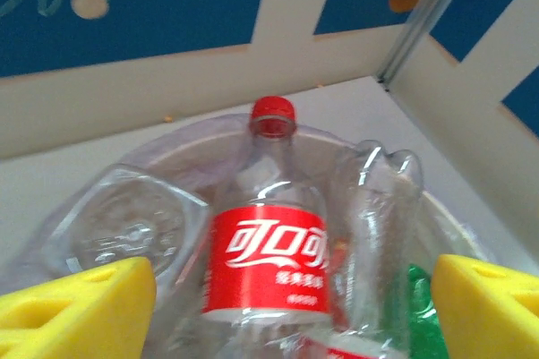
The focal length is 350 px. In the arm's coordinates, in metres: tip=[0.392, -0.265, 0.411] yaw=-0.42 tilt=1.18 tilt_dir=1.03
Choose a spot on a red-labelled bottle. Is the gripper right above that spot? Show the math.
Red-labelled bottle: pixel (267, 260)
Going straight down, the gripper lands at: (245, 338)
Offset right in the picture ≈ 0.005 m
Offset up in the picture ≈ 0.028 m
Picture right, in the arm's axes = (cos(yaw), sin(yaw)) = (cos(-0.42), sin(-0.42)) = (0.913, -0.408)
Picture up, in the arm's axes = (-sin(yaw), cos(yaw)) = (0.408, 0.913)
Move = offset right * picture right + offset up * picture up = 0.005 * (0.913, -0.408) + 0.028 * (0.408, 0.913) = (0.016, 0.024) m
Goal = tip + move = (0.392, -0.265) + (0.016, 0.024) = (0.408, -0.241) m
Distance to move = sqrt(0.016^2 + 0.024^2) = 0.029 m
Lined up (within 0.02 m)? 0.029 >= 0.02, so no
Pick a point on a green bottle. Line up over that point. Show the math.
Green bottle: pixel (421, 310)
Going straight down, the gripper lands at: (245, 338)
Offset right in the picture ≈ 0.111 m
Offset up in the picture ≈ 0.028 m
Picture right, in the arm's axes = (cos(yaw), sin(yaw)) = (cos(-0.42), sin(-0.42)) = (0.913, -0.408)
Picture up, in the arm's axes = (-sin(yaw), cos(yaw)) = (0.408, 0.913)
Move = offset right * picture right + offset up * picture up = 0.111 * (0.913, -0.408) + 0.028 * (0.408, 0.913) = (0.113, -0.020) m
Goal = tip + move = (0.392, -0.265) + (0.113, -0.020) = (0.505, -0.285) m
Distance to move = sqrt(0.113^2 + (-0.020)^2) = 0.115 m
Lined up already (within 0.02 m)? 0.115 >= 0.02, so no
